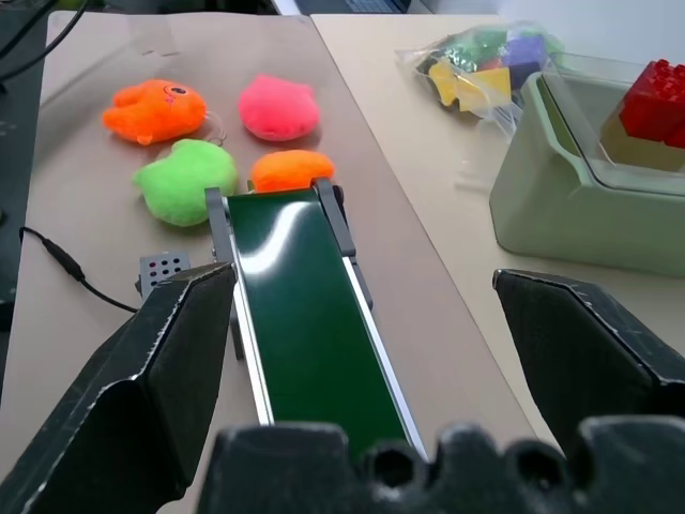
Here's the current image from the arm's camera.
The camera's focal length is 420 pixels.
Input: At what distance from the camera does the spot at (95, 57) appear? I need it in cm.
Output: 56.0 cm
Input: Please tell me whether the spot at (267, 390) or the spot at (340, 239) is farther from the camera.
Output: The spot at (340, 239)
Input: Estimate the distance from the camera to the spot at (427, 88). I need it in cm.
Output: 63.1 cm
